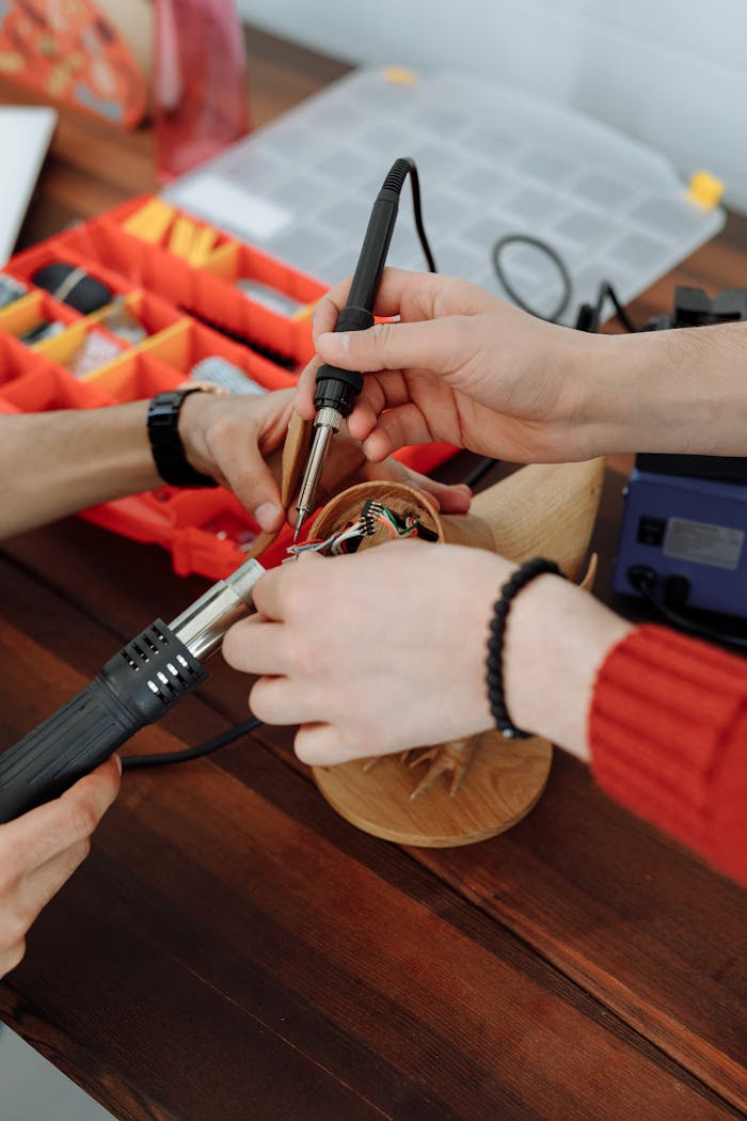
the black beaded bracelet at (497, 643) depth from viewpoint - 675 millimetres
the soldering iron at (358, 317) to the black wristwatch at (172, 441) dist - 159 millimetres
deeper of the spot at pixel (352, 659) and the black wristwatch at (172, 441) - The black wristwatch at (172, 441)
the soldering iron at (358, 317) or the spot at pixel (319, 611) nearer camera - The spot at pixel (319, 611)
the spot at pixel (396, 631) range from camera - 694 millimetres
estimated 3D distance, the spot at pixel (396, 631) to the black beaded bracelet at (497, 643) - 46 millimetres
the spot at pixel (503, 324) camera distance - 842 millimetres
